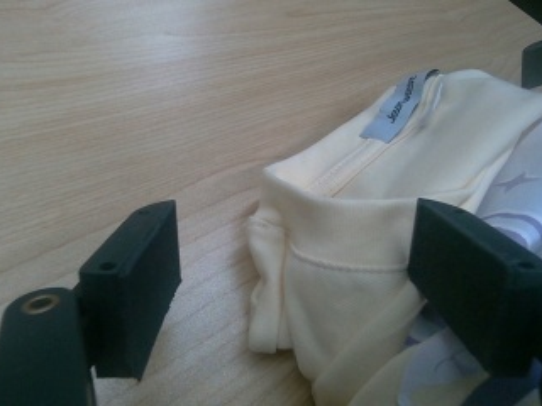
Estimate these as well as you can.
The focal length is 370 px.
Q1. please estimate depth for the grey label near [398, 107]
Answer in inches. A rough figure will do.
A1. ~7 inches

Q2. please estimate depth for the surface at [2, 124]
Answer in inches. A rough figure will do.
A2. ~6 inches

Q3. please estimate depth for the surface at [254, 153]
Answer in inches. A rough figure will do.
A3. ~7 inches

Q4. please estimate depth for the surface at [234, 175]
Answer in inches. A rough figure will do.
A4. ~7 inches

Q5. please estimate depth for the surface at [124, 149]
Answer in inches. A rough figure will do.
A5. ~6 inches

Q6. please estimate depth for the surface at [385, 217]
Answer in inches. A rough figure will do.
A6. ~4 inches

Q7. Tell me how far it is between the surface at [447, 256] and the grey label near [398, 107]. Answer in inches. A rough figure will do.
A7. ~4 inches

